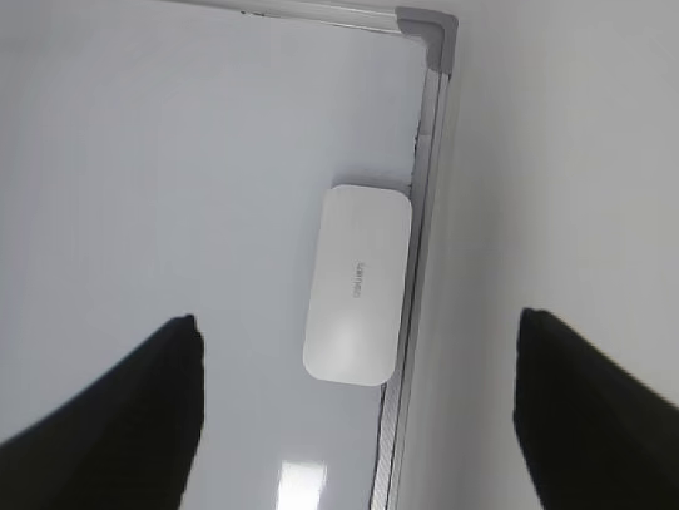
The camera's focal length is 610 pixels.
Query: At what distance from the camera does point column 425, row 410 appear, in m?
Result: Around 0.426 m.
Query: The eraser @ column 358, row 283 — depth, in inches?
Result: Around 16.5 in.
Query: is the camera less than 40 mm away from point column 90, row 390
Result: No.
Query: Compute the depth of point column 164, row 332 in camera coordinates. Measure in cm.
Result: Around 11.0 cm.
